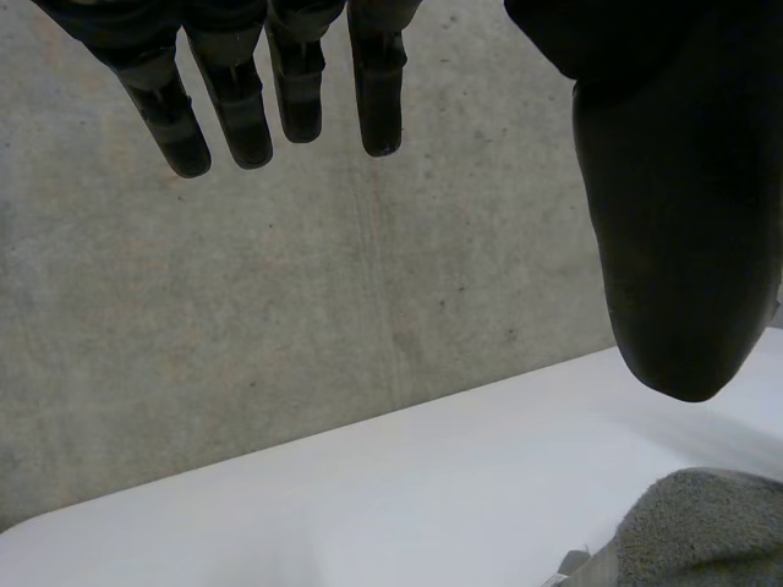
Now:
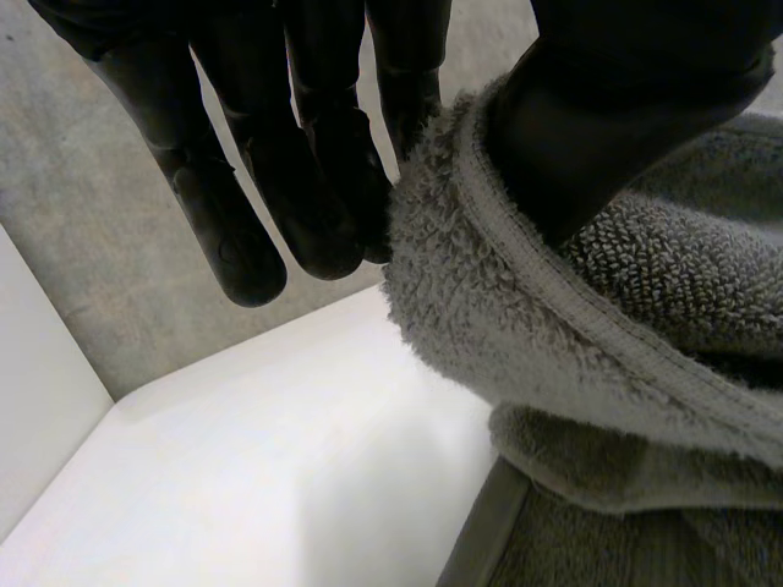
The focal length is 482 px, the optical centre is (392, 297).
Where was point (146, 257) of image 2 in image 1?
[72, 379]
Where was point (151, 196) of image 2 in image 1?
[94, 318]
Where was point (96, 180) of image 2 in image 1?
[37, 294]
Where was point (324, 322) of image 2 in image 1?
[251, 478]
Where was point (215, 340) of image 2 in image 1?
[128, 475]
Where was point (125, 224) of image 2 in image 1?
[57, 342]
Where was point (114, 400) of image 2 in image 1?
out of view
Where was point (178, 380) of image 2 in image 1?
[73, 523]
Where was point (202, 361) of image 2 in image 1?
[107, 498]
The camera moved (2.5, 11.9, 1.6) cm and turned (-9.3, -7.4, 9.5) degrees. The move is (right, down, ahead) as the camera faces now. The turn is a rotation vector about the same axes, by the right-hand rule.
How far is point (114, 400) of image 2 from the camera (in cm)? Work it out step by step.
Match in image 1: out of view, so can't triangulate
Depth ~ 70.9 cm
